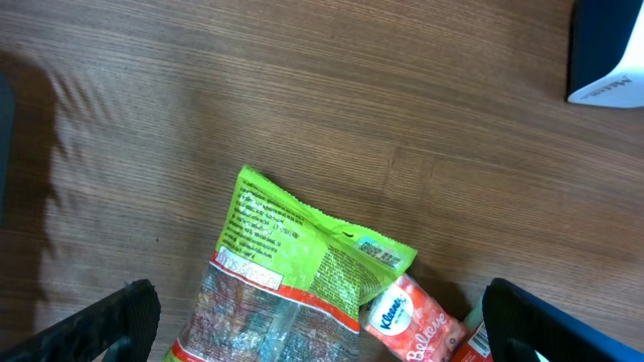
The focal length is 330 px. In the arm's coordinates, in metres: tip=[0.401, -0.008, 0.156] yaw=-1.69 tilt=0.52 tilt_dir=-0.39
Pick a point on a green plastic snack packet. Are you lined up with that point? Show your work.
Green plastic snack packet: at (303, 264)
Spot straight below the gripper: (292, 238)
Error right in the picture ≈ 0.008 m
Error up in the picture ≈ -0.017 m
Picture right, in the arm's axes = (cos(yaw), sin(yaw)) = (cos(-1.69), sin(-1.69)) = (-0.119, -0.993)
Picture up, in the arm's axes = (-sin(yaw), cos(yaw)) = (0.993, -0.119)
Move = error right * picture right + error up * picture up = 0.008 * (-0.119, -0.993) + (-0.017) * (0.993, -0.119) = (-0.018, -0.006) m
New position = tip + move = (0.401, -0.008) + (-0.018, -0.006) = (0.383, -0.014) m
Length of the move = sqrt((-0.018)^2 + (-0.006)^2) = 0.019 m
Lined up (within 0.02 m)? 0.019 < 0.02, so yes
